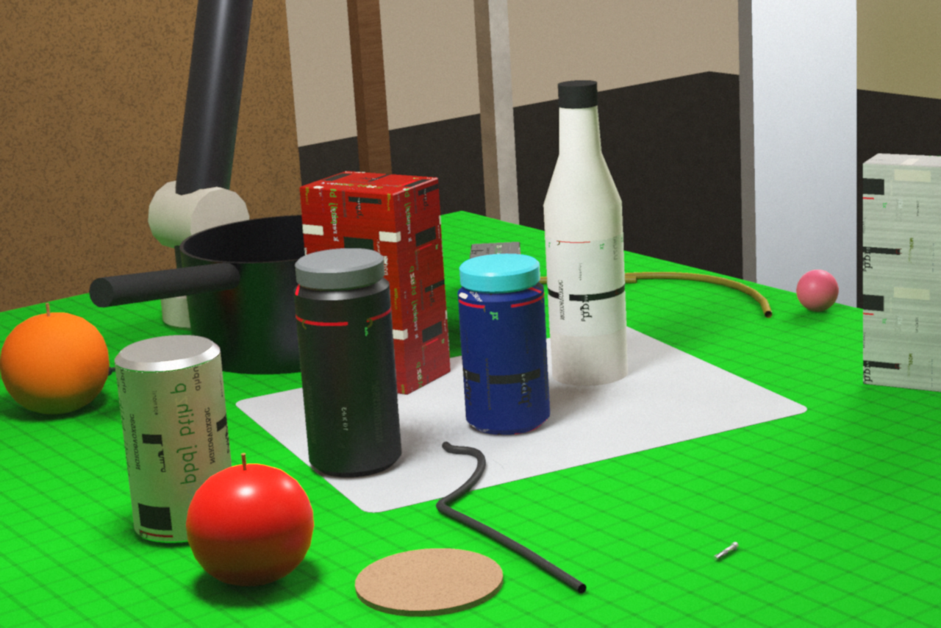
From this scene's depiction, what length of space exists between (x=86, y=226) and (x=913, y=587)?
219.6 centimetres

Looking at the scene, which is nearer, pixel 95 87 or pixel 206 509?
pixel 206 509

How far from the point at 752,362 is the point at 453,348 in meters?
0.254

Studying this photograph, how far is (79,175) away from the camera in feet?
9.817

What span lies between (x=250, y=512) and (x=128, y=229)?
6.817 ft

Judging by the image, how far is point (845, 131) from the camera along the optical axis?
2.968m

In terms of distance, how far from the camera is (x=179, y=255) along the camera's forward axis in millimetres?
1629

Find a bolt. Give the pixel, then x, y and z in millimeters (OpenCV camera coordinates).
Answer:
[726,551], at (153, 142, 1086)

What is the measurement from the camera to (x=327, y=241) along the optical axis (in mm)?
1415

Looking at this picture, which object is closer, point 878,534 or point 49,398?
point 878,534

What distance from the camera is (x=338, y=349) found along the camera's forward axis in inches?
47.93

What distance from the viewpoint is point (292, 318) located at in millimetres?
1474

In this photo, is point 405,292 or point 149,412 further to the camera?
point 405,292

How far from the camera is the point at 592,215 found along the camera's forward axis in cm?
137.2

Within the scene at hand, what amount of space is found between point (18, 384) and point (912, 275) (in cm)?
67.7

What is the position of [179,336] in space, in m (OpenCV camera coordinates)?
(-0.187, 0.014, 1.172)

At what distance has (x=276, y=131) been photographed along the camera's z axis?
319.8 centimetres

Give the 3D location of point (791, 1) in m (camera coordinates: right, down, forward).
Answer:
(0.501, -0.488, 2.838)
